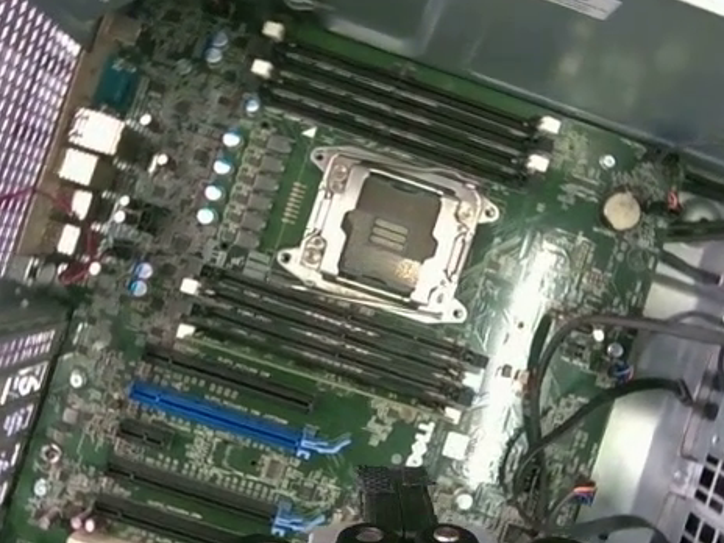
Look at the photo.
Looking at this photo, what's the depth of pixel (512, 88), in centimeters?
~31.9cm.
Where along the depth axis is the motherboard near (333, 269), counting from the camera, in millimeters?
~317mm.
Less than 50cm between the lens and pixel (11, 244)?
Yes.
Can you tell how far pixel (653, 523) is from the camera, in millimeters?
~350mm.
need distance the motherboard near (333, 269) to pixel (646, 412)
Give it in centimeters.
~19.7cm.
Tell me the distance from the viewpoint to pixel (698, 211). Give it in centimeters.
~34.9cm.
